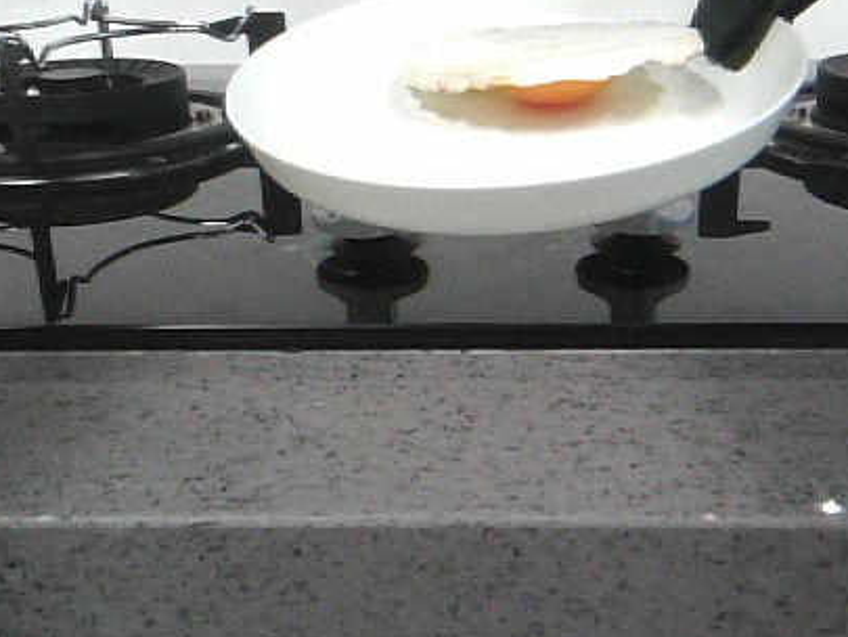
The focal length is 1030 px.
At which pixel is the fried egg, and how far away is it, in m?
(545, 66), 0.303 m
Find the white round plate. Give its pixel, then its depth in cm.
(321, 89), 37.8 cm
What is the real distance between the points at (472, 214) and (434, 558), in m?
0.088
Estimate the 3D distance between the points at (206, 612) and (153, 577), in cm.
1.5
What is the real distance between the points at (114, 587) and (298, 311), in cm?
63.9
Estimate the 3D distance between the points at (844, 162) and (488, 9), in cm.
17.5
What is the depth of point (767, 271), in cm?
49.1
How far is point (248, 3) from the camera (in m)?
0.773
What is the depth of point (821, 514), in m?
0.231
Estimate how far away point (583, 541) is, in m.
0.232
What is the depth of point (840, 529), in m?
0.230
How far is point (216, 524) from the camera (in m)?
0.232
